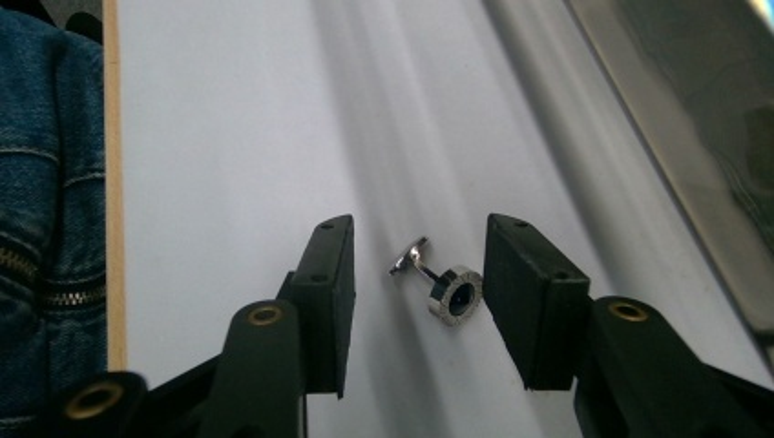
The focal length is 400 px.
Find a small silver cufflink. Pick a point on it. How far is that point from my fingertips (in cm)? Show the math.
Where the fingertips would meet: at (417, 242), depth: about 11.2 cm
Small silver cufflink: at (459, 287), depth: about 12.3 cm
Forward = object depth - fingertip depth = 12.3 - 11.2 = 1.1 cm
Right of the fingertips: about 1.4 cm
Down from the fingertips: about 1.5 cm
Distance = sqrt(forward^2 + right^2 + down^2) = sqrt(1.1^2 + 1.4^2 + 1.5^2) = 2.3 cm
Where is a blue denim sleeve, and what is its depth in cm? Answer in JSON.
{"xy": [52, 132], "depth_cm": 17.1}
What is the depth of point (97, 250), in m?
0.176
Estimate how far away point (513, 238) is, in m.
0.085
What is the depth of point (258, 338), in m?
0.061
